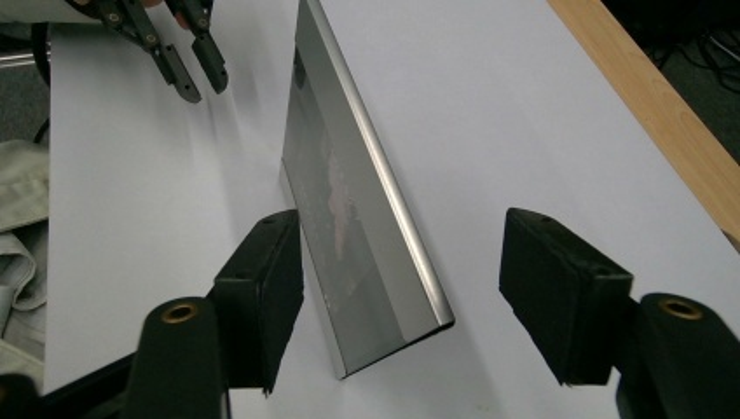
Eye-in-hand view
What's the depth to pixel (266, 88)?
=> 337 mm
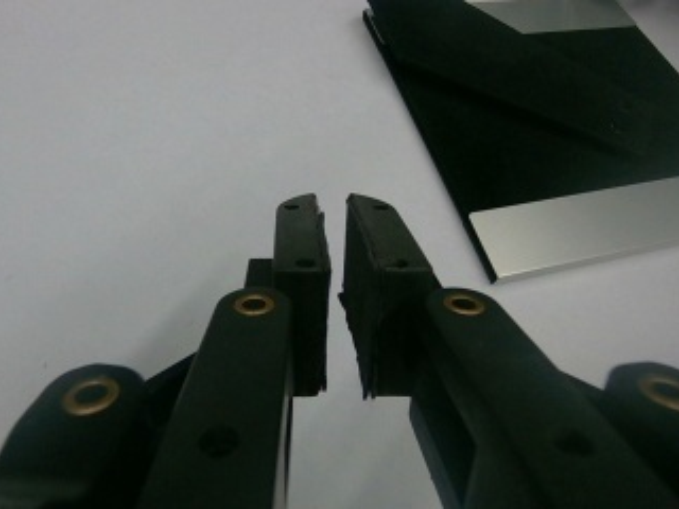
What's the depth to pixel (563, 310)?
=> 183 mm
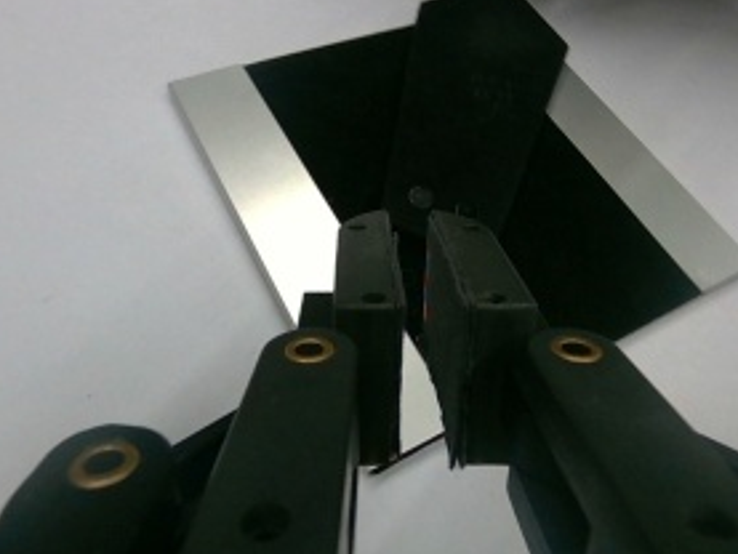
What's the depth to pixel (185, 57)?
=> 233 mm
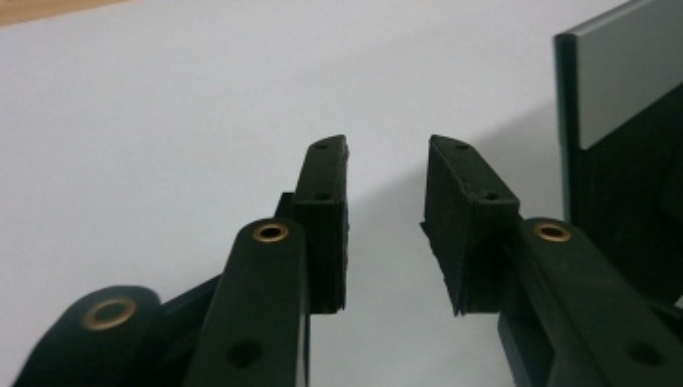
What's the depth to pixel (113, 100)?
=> 255 mm
